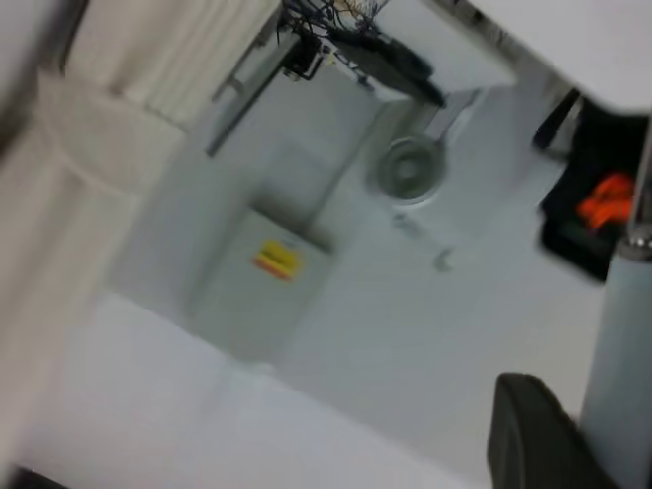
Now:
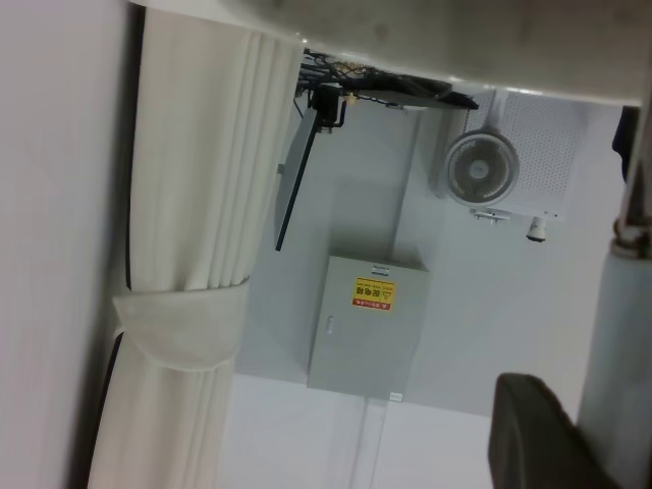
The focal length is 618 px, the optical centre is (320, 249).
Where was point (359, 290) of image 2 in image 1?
[263, 252]
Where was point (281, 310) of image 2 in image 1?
[180, 243]
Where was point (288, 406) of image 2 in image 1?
[150, 339]
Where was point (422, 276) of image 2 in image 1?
[326, 260]
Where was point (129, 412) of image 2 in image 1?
[12, 199]
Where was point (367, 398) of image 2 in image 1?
[230, 357]
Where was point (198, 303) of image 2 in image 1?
[128, 115]
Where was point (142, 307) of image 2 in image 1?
[67, 94]
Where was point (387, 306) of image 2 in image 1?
[285, 275]
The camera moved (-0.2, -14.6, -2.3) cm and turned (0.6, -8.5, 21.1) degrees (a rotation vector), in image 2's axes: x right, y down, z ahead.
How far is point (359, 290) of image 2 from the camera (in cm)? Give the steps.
Match in image 1: (263, 252)
Lens distortion: small
Corrected for the turn = (263, 252) rotated by (-0.6, 8.5, -21.1) degrees = (359, 262)
Disparity in y = 262 - 290 = -28 px
Pixels from centre = 262 - 249 = 13 px
Depth = (focal length * move down - pixels from centre * move ahead) / disparity = (618 * (-14.6) - 13 * (-2.3)) / (-28) = (-9022.8 - (-29.9)) / (-28) = -8992.9 / (-28) = 321.2 cm
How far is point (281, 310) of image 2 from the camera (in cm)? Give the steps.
Match in image 1: (180, 243)
Lens distortion: small
Corrected for the turn = (180, 243) rotated by (-0.6, 8.5, -21.1) degrees = (280, 283)
Disparity in y = 283 - 310 = -27 px
Pixels from centre = 283 - 249 = 34 px
Depth = (focal length * move down - pixels from centre * move ahead) / disparity = (618 * (-14.6) - 34 * (-2.3)) / (-27) = (-9022.8 - (-78.2)) / (-27) = -8944.6 / (-27) = 331.3 cm
